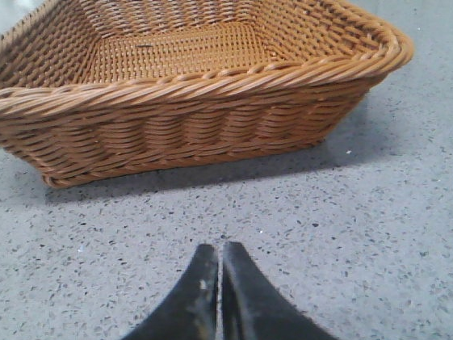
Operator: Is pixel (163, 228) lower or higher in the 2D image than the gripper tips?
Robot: Higher
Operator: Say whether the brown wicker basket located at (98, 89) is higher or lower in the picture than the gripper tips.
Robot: Higher
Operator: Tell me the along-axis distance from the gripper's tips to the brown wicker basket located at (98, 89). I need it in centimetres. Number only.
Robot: 8.4
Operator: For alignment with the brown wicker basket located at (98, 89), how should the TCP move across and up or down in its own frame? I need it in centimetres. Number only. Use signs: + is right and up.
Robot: [-5.1, 4.6]
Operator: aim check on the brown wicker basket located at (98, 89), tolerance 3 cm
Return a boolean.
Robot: False
